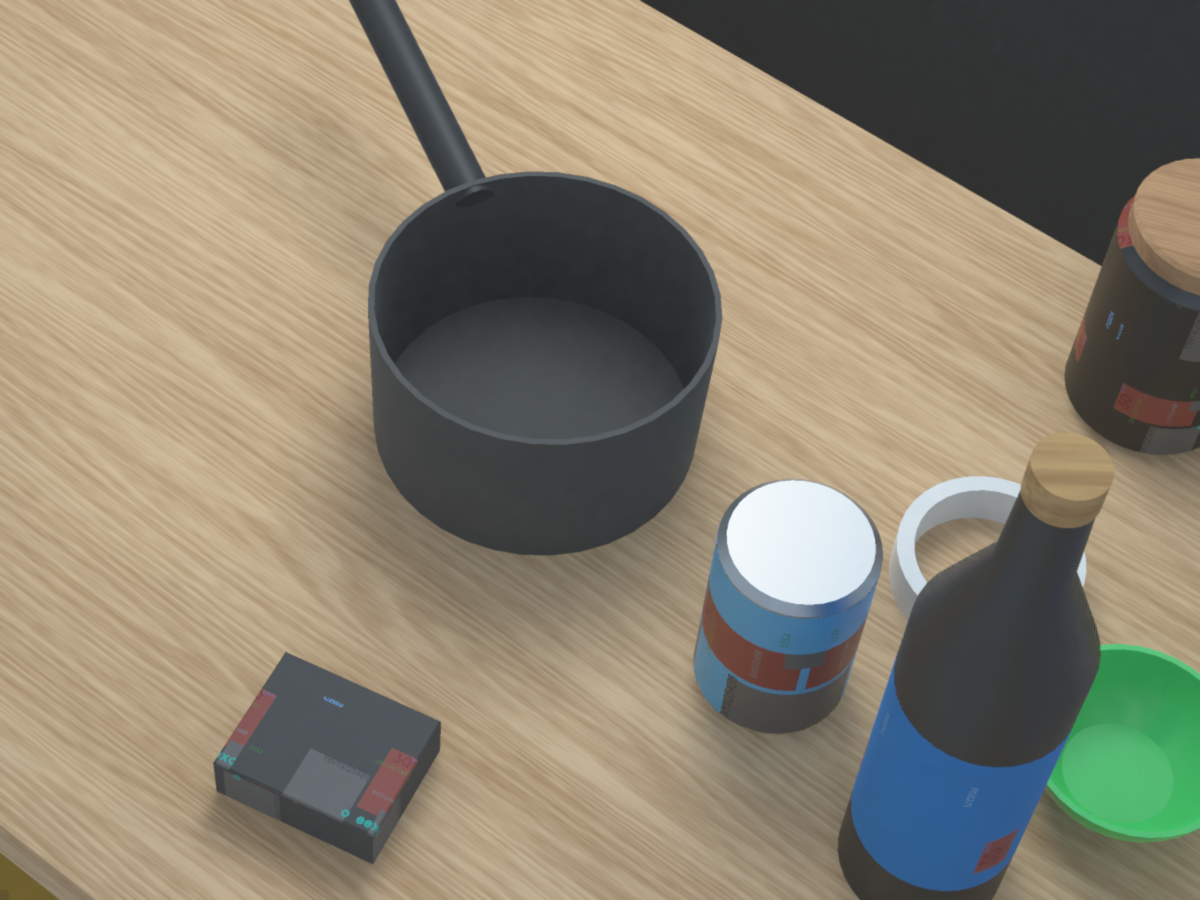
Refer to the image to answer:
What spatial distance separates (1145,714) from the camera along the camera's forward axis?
1.132 metres

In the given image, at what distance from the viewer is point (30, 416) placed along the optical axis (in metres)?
1.200

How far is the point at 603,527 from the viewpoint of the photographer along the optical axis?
116.4 centimetres

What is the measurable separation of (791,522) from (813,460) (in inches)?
6.42

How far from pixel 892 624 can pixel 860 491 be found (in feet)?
0.261

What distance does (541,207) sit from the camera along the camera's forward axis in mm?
1211

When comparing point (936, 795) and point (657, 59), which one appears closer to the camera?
point (936, 795)

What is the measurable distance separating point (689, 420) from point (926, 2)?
1.811ft

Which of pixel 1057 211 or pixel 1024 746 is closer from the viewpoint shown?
pixel 1024 746

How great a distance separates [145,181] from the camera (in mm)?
1299

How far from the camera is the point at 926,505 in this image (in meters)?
1.177

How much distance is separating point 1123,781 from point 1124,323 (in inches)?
8.84

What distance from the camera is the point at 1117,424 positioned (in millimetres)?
1221

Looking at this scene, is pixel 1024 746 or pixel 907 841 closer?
pixel 1024 746

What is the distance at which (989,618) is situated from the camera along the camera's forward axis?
90.1 cm

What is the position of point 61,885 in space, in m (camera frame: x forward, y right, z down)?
(1.060, -0.239, 0.193)

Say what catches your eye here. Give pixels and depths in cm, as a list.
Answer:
- bottle [981,695]: 91.5 cm
- can [785,604]: 103.5 cm

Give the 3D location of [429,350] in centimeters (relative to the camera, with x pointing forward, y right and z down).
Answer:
(123.8, -8.8, -5.2)
